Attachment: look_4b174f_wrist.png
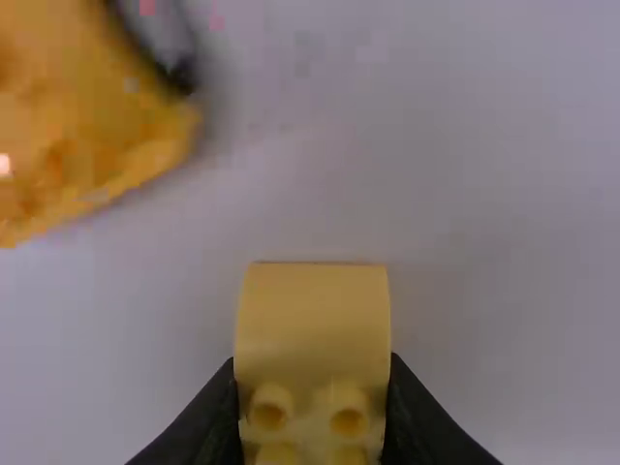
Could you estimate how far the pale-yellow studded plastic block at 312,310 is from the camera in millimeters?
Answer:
79 millimetres
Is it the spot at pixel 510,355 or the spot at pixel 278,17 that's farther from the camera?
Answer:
the spot at pixel 510,355
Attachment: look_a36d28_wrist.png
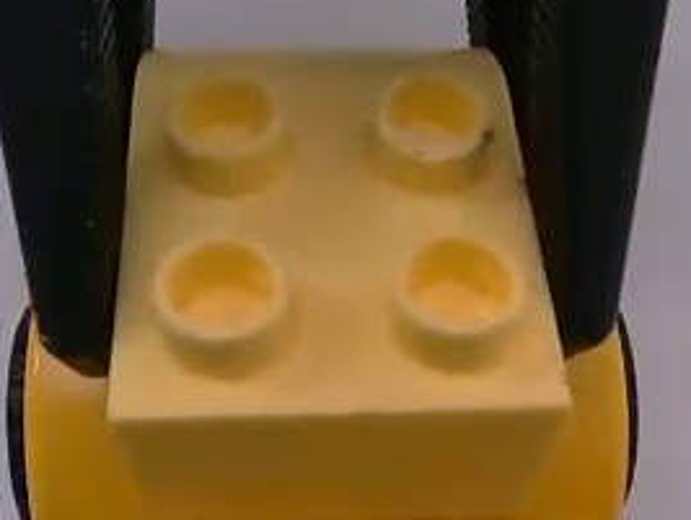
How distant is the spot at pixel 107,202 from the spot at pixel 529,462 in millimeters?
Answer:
37 millimetres
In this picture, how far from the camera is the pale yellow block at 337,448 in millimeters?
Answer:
73 millimetres
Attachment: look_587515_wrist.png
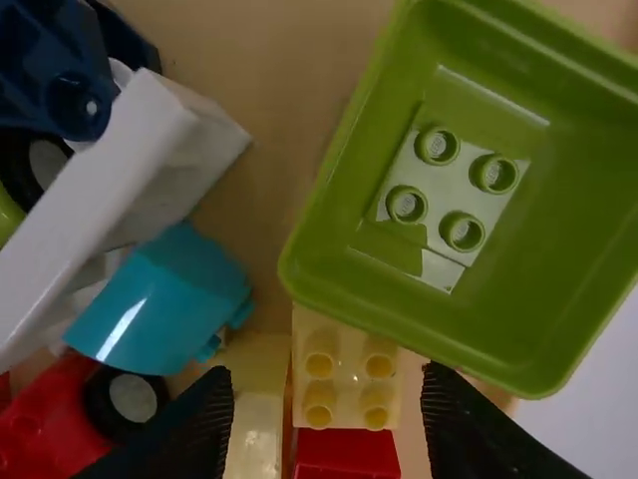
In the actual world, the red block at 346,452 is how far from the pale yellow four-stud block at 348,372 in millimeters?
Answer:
30 millimetres
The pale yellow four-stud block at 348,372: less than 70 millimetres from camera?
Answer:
nope
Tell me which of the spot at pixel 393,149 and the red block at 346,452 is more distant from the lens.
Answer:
the red block at 346,452
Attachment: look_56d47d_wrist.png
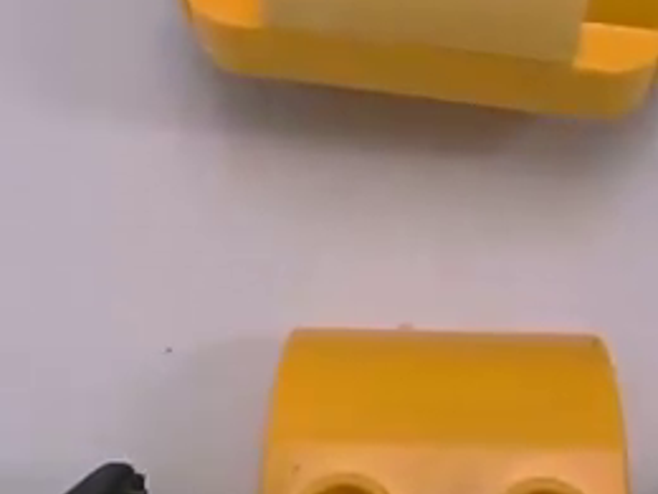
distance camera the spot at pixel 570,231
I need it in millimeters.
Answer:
117 millimetres
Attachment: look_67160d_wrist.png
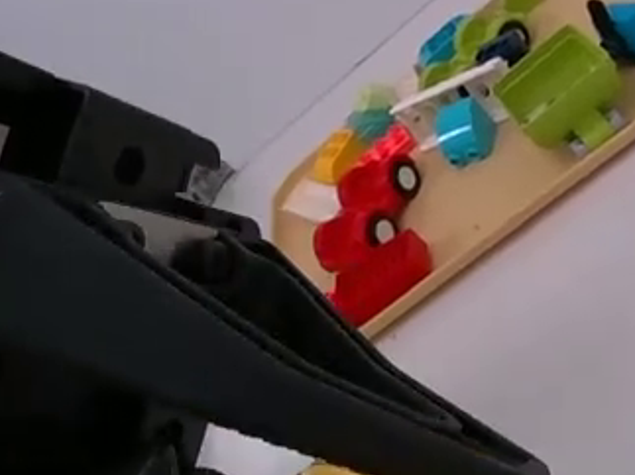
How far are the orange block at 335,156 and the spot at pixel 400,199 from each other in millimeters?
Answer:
114 millimetres
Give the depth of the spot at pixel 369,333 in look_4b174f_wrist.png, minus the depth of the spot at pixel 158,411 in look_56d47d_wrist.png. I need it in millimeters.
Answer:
-35 millimetres
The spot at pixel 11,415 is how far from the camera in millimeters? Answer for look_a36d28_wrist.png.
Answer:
99 millimetres
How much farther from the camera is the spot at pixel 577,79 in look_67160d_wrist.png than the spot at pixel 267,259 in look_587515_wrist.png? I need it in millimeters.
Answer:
289 millimetres
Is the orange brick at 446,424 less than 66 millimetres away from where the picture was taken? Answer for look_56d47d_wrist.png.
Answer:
nope
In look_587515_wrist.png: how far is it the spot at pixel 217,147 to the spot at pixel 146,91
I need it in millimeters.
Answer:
31 millimetres
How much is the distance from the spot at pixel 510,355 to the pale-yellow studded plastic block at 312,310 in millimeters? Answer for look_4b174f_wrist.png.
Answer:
55 millimetres
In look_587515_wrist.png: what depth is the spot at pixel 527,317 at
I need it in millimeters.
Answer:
92 millimetres
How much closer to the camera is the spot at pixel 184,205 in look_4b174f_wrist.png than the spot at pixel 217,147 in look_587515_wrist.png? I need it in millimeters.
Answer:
22 millimetres
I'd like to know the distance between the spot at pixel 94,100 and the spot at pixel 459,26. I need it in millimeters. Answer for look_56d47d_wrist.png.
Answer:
54 millimetres
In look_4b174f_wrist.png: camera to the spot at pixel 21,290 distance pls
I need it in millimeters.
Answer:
92 millimetres
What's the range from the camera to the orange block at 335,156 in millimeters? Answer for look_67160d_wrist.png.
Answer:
641 millimetres
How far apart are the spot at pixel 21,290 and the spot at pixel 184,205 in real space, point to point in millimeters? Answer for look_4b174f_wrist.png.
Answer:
47 millimetres
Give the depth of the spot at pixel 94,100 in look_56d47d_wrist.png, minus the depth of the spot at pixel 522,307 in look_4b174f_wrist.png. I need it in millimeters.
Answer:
38 millimetres
